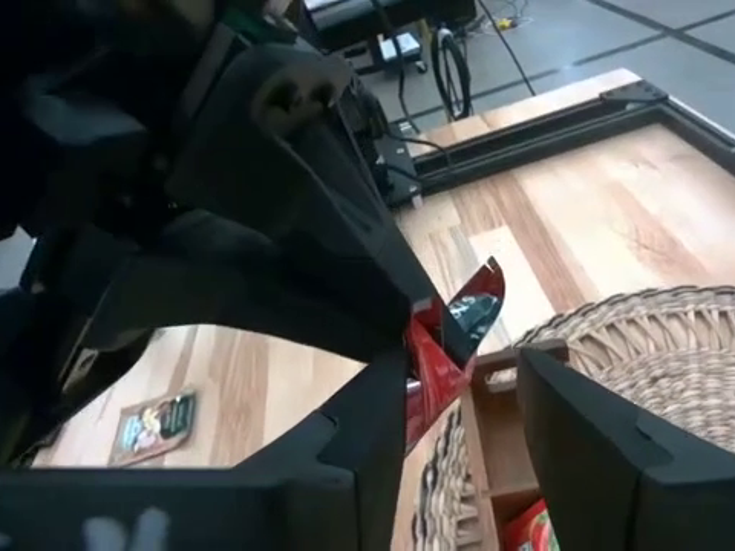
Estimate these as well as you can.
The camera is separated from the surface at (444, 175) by 0.602 meters.
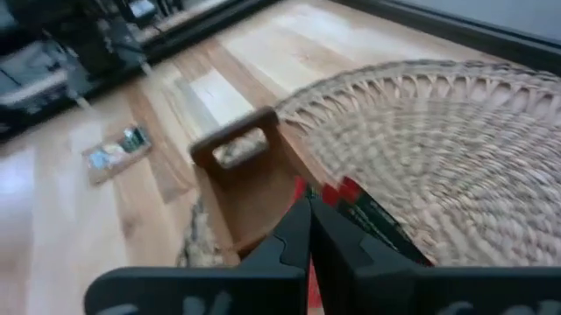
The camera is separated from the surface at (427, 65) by 0.296 meters.
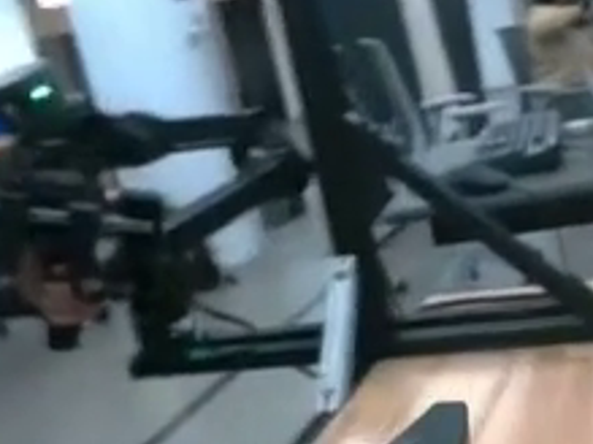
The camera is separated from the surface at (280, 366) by 0.906 meters.
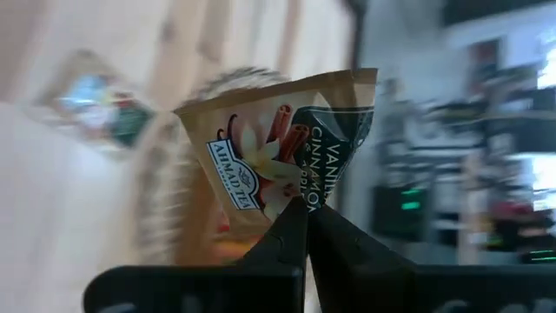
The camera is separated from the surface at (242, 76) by 0.368 meters.
